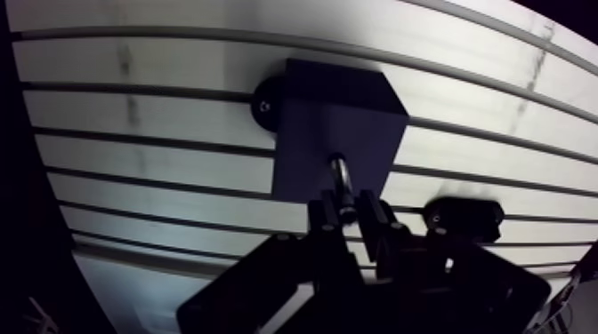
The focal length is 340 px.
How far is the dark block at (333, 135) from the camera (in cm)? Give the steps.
Actual size ≈ 7.4 cm
Edges: (279, 128), (399, 144)
Size in pixels = √((399 − 279)² + (144 − 128)²) = 121 px
Distance from the camera = focal length × actual size ÷ size in pixels = 340 × 7.4 ÷ 121 = 20.8 cm
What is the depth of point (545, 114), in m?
0.258
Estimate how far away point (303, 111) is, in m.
0.190
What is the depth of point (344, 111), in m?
0.190
